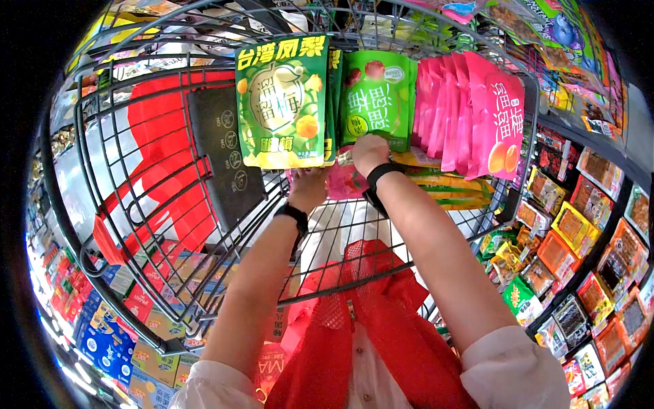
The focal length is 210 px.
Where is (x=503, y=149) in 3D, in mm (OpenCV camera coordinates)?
(287, -128, 287)

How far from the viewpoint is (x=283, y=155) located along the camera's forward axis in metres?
0.331

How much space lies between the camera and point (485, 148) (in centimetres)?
28.7

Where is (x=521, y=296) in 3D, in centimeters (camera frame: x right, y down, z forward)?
(102.8, 45.2, 85.0)

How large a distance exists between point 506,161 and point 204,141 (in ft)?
1.750

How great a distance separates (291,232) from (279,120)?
0.186 m

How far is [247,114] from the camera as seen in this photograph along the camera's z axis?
31.7 centimetres

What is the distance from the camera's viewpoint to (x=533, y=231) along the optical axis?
0.819 metres

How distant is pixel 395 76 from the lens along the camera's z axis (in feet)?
1.260

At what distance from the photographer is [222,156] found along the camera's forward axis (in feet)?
1.001

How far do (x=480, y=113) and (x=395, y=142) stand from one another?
231 millimetres

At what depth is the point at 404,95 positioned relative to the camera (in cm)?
40.9

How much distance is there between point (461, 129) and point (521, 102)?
16.5 cm

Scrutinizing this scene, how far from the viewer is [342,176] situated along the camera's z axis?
530mm

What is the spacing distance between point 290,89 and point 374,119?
21.9 cm

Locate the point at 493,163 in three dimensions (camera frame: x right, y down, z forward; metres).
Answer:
(0.263, -0.100, 0.297)

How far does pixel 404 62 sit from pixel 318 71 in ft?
0.798

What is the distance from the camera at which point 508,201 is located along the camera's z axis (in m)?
0.393
